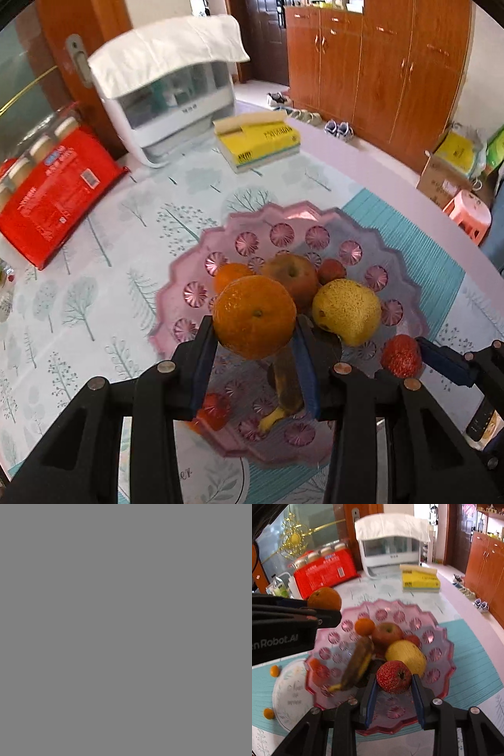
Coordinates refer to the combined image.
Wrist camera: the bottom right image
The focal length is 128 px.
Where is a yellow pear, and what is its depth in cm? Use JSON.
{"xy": [406, 657], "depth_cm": 18.8}
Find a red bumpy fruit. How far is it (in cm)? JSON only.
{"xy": [394, 677], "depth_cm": 10.6}
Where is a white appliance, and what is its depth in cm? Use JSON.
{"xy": [391, 552], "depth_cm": 42.4}
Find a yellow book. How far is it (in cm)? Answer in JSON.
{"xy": [420, 581], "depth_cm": 39.2}
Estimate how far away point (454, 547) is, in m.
2.158
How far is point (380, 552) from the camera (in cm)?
41.8
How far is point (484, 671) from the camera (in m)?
0.240
